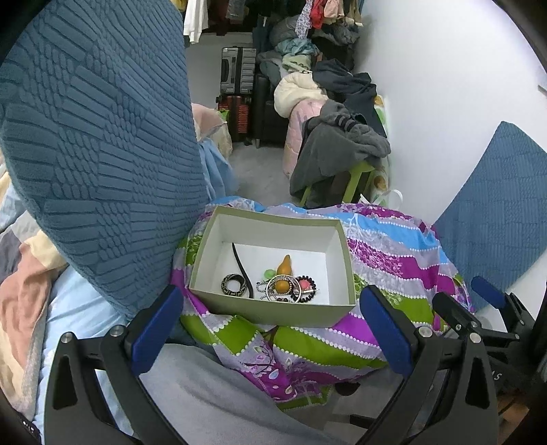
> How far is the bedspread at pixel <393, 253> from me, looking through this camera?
Approximately 480 millimeters.
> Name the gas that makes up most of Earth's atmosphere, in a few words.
Nitrogen gas
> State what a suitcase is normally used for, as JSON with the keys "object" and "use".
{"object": "suitcase", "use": "carrying clothes and belongings when travelling"}
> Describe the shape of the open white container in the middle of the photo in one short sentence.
It is rectangular with low, straight sides.
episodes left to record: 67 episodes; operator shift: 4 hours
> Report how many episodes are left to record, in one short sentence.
There are 67 episodes left to record.
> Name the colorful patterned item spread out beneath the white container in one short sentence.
It is a bedspread with a bright multicolored pattern.
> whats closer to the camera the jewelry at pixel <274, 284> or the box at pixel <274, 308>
The box.
